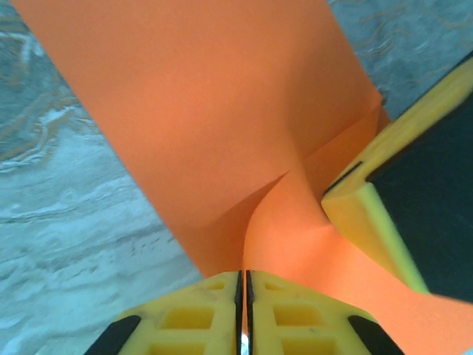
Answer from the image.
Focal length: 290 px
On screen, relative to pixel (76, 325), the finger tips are higher.
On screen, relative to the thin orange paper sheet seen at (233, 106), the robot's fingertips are lower.
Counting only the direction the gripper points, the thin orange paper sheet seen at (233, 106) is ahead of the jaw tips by 3.7 cm.
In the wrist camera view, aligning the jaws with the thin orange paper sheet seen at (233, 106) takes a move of 0.4 cm left and 4.9 cm up.
